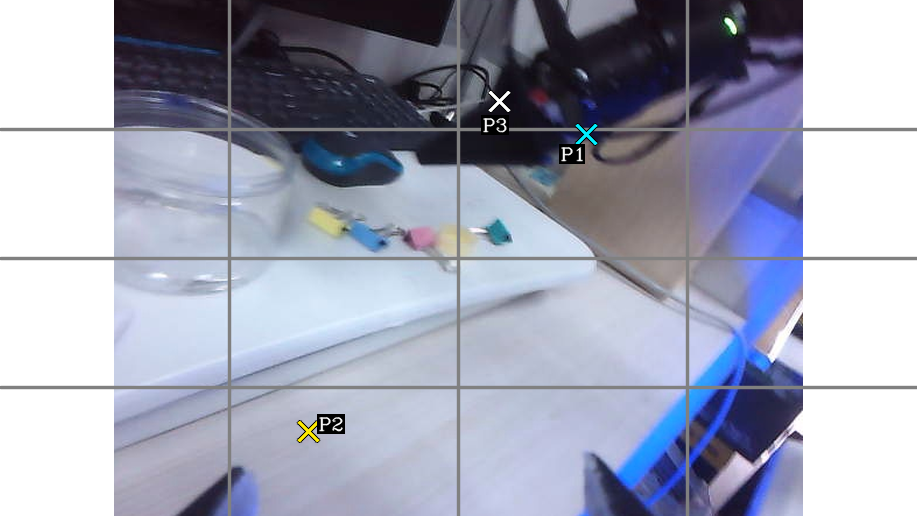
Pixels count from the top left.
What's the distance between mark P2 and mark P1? Roughly 23.4 cm.
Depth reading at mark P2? Roughly 30.2 cm.
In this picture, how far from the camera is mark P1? Roughly 30.7 cm.
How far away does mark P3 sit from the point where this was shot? Roughly 31.4 cm.
